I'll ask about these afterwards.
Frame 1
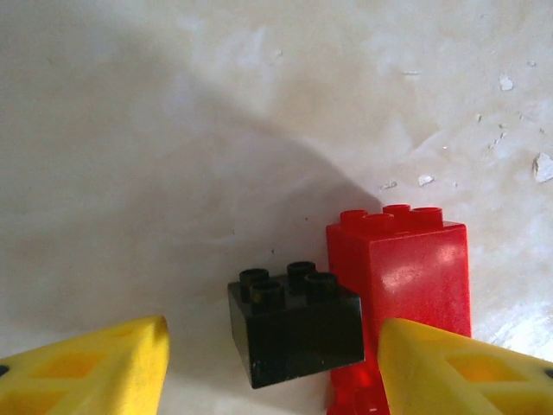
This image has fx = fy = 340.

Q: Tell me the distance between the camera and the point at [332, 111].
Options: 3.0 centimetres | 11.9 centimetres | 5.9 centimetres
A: 11.9 centimetres
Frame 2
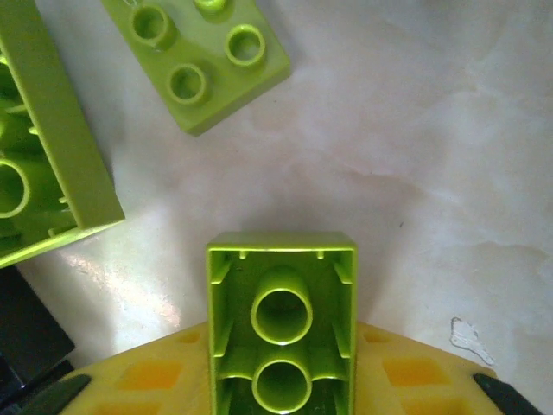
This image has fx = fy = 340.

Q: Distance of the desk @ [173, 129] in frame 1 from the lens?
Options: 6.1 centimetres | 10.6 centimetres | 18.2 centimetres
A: 10.6 centimetres
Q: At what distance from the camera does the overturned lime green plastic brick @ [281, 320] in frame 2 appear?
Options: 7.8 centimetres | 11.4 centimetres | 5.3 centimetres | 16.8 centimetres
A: 7.8 centimetres
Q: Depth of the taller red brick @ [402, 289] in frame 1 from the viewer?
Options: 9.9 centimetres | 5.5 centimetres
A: 9.9 centimetres
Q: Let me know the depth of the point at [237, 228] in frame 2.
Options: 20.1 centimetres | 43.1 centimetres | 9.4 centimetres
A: 9.4 centimetres
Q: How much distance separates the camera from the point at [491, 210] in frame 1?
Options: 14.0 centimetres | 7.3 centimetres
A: 14.0 centimetres
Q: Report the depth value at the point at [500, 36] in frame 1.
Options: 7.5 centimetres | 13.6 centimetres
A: 13.6 centimetres
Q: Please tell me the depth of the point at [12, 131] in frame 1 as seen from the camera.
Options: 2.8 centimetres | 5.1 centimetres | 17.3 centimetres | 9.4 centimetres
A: 9.4 centimetres
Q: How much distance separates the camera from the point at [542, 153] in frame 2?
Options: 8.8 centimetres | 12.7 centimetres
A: 8.8 centimetres
